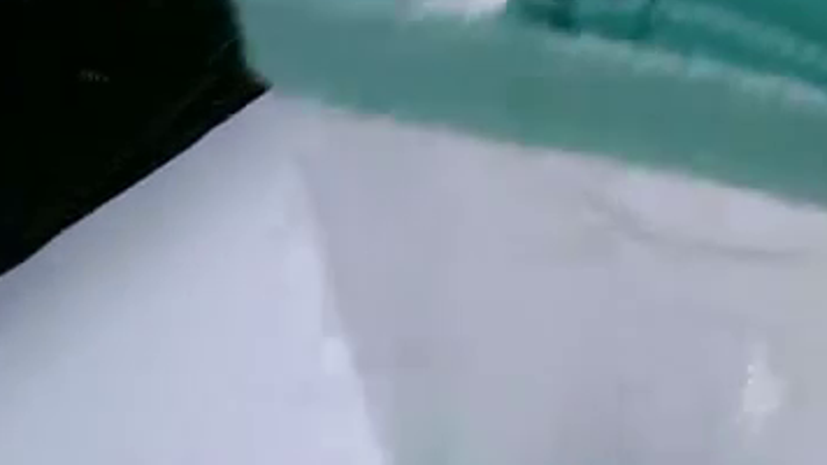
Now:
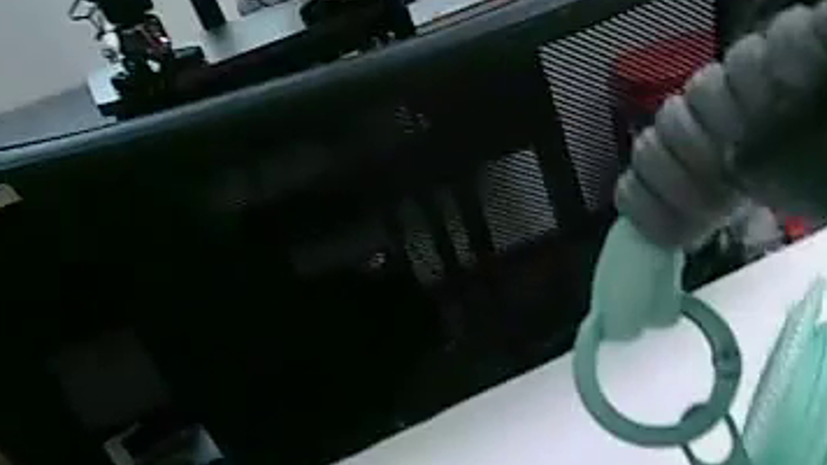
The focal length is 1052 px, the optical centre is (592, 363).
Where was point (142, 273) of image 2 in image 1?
out of view
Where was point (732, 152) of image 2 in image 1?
moved
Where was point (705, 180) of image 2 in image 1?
moved
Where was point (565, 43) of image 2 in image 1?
out of view
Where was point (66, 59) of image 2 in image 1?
out of view
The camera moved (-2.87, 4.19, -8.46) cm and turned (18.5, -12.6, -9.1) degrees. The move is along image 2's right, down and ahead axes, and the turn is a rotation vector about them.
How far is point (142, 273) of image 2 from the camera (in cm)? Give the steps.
Match in image 1: out of view, so can't triangulate
Depth ~ 69.1 cm
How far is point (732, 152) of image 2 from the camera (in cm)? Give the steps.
Match in image 1: it moved, so can't triangulate
Depth ~ 12.7 cm
